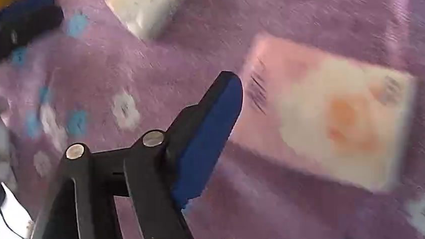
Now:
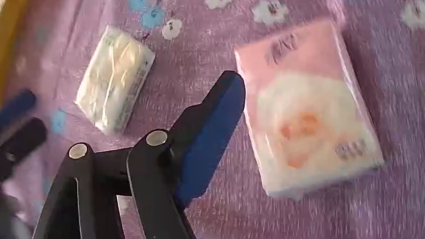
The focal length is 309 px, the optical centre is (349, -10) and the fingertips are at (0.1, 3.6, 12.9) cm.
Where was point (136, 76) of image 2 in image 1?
out of view
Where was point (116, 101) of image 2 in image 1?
[159, 3]
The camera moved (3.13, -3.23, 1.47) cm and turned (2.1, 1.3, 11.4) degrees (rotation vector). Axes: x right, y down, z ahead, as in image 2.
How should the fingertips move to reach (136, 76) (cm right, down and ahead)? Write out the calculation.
Same point in image 1: out of view, so can't triangulate
Depth by eye ≈ 15.6 cm
Right of the camera ≈ -13.5 cm
Down from the camera ≈ 5.5 cm
Offset = (right, down, depth) - fingertips = (-13.5, 5.5, 15.6) - (0.1, 3.6, 12.9) = (-13.6, 1.9, 2.7) cm
Would the fingertips close on that exact spot? no
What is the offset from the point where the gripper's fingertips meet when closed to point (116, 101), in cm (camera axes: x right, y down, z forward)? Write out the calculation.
Same point in image 1: (159, 3)
Lens distortion: too large to triangulate
Depth by eye ≈ 14.3 cm
Right of the camera ≈ -14.6 cm
Down from the camera ≈ 6.9 cm
Offset = (right, down, depth) - fingertips = (-14.6, 6.9, 14.3) - (0.1, 3.6, 12.9) = (-14.7, 3.3, 1.4) cm
Would the fingertips close on that exact spot? no
